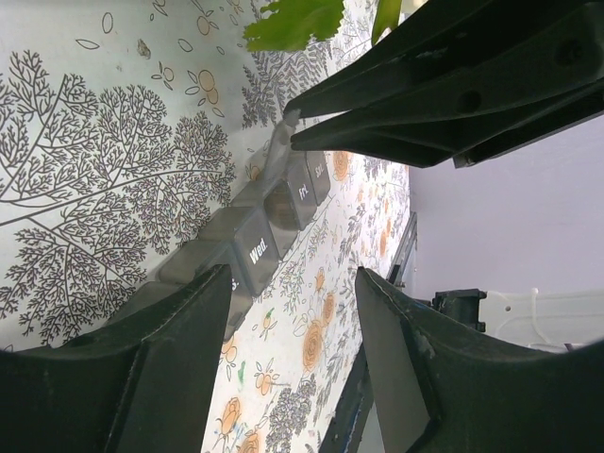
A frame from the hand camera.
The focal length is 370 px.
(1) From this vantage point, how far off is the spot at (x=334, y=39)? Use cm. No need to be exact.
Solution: 32 centimeters
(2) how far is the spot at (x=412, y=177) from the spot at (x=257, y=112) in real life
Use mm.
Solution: 596 millimeters
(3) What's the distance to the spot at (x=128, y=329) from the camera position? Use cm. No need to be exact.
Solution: 8 centimeters
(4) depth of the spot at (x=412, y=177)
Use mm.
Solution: 747 millimeters
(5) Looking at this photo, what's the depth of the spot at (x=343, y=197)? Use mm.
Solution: 363 millimeters
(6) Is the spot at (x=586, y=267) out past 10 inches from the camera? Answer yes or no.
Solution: yes
